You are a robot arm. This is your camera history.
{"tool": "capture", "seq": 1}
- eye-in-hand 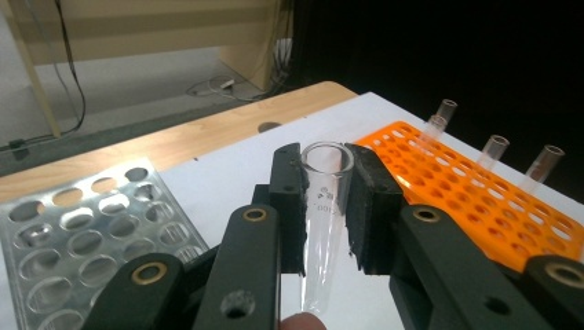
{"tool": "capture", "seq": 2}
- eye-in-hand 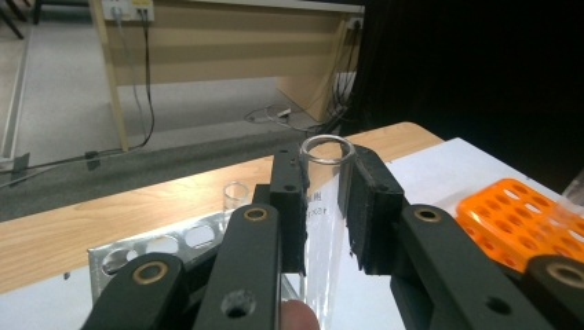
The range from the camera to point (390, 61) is 134.7 centimeters.
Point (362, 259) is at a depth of 8.7 centimeters.
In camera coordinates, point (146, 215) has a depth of 32.1 centimeters.
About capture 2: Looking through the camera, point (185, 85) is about 217.2 centimeters away.
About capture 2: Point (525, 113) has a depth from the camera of 95.9 centimeters.
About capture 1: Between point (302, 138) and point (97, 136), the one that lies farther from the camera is point (97, 136).
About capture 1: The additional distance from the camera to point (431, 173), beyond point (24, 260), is 17.4 centimeters.
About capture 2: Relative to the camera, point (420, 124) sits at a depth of 132.7 centimeters.
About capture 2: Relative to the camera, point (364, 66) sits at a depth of 137.9 centimeters.
